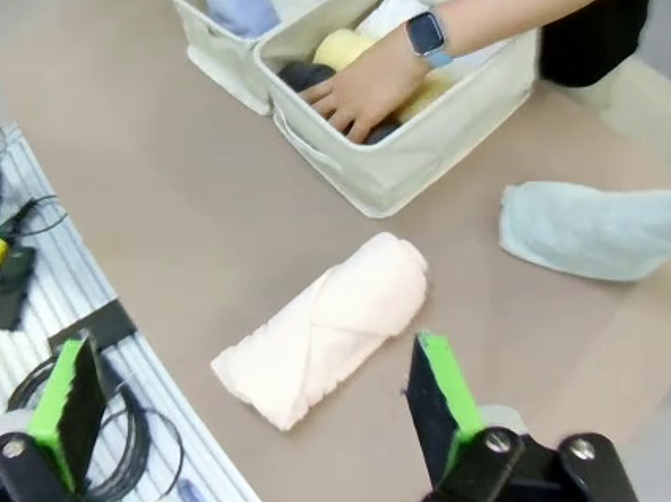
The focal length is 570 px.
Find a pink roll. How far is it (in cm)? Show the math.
Location: (280, 370)
Edges: (243, 400), (424, 259)
Size in the image = sqrt((424 - 243)^2 + (400 - 259)^2) = 229 px
Real size: about 22.0 cm
Depth = focal length * real size / size in the image = 570 * 22.0 / 229 = 54.8 cm
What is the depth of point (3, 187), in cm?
103.6
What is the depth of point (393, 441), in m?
0.515
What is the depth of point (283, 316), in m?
0.540
